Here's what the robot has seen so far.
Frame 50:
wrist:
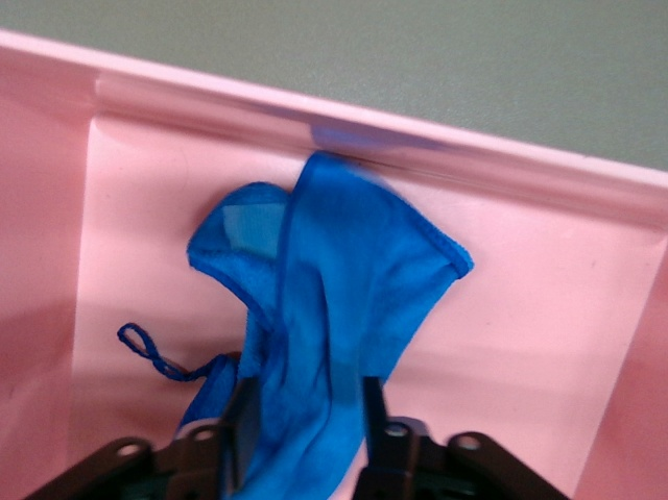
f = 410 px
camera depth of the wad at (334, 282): 18.4 cm
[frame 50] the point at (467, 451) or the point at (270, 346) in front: the point at (467, 451)
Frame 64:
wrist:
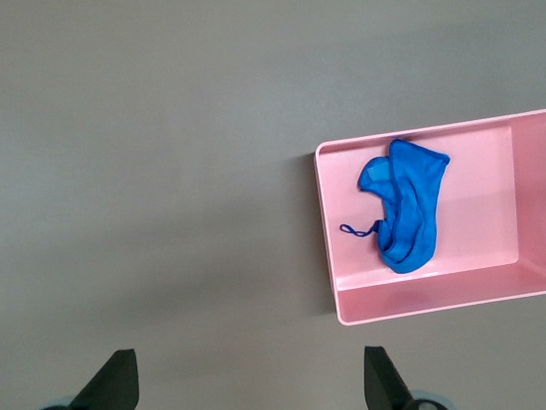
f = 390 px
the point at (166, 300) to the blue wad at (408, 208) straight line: 39.3 cm
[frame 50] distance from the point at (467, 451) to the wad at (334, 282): 9.5 cm
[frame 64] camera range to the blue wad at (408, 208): 55.8 cm
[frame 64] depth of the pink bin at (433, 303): 52.5 cm
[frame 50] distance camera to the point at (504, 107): 19.2 cm
